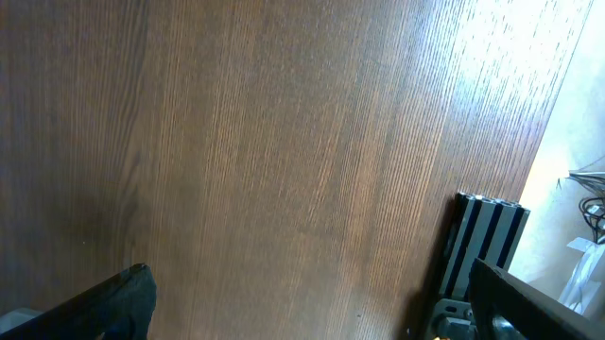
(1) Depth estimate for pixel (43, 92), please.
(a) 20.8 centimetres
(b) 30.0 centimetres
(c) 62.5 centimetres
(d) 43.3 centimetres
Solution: b
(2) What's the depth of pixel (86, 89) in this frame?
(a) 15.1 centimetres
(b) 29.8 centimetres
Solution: b
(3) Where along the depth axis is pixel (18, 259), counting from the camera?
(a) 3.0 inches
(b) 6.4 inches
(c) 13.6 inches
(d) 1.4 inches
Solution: c
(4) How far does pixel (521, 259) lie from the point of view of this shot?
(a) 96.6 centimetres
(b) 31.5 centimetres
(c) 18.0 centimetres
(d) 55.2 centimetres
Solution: b
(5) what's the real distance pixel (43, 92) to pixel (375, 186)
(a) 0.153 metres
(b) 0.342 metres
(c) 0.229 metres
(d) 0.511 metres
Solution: b
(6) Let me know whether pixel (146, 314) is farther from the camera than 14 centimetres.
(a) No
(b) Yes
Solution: a
